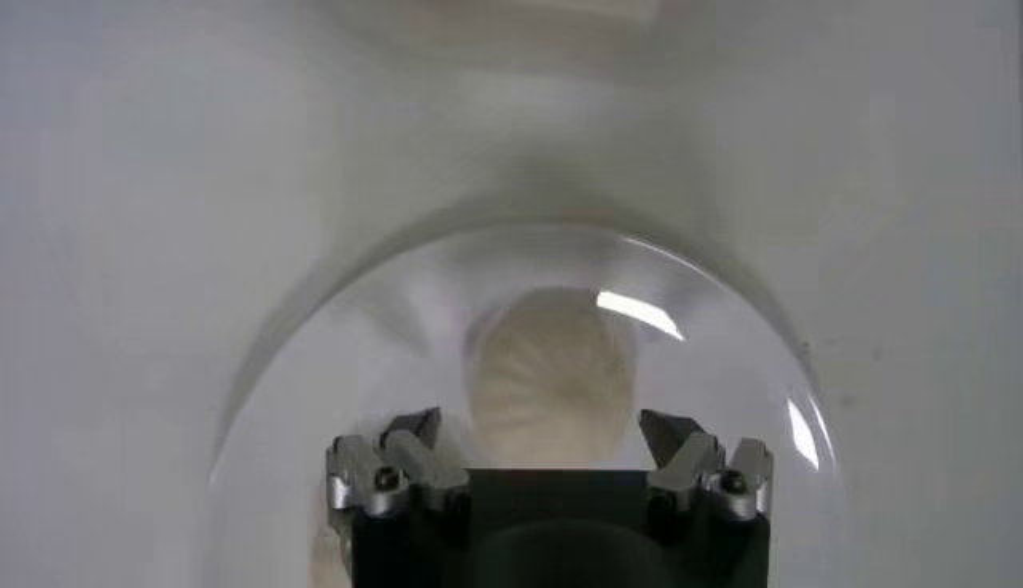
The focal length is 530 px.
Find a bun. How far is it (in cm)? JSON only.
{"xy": [552, 382], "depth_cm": 26.3}
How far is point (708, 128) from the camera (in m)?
0.284
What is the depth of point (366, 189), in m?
0.260
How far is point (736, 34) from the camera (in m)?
0.286
